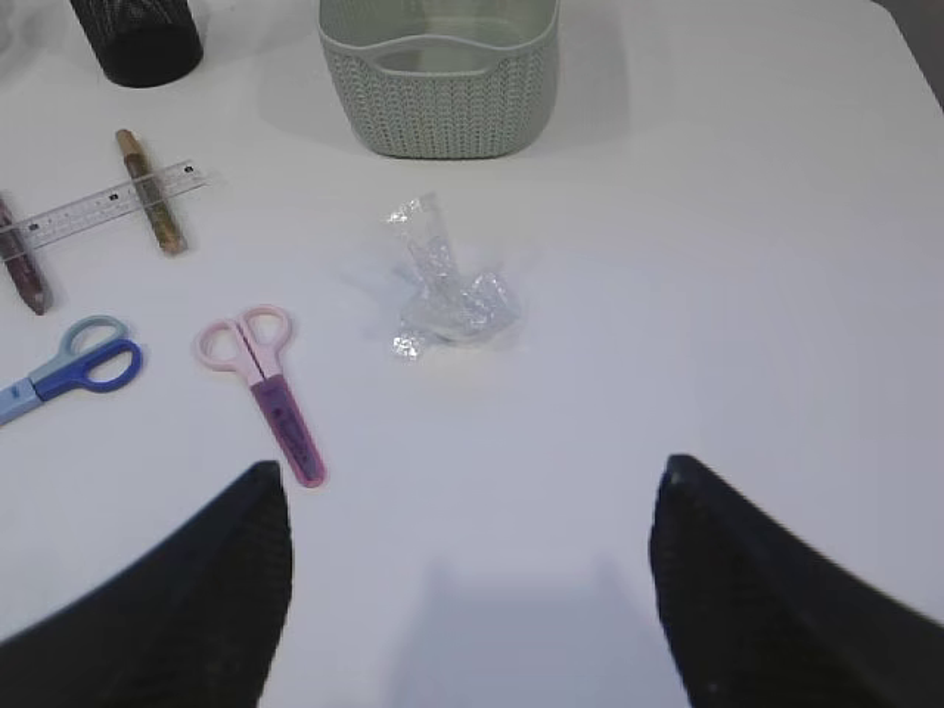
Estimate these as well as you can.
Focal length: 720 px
The basket at (440, 83) within 20 cm of the fingers' ends?
nope
How far should the end effector advance along its axis to be level with the plastic sheet at (443, 289)?
about 30.4 cm
From the tips of the fingers, how far forward along the approach axis is the pink scissors at (264, 387)?
about 24.4 cm
Lateral shift needed to align the end effector with the plastic sheet at (443, 289)?
1.0 cm to the left
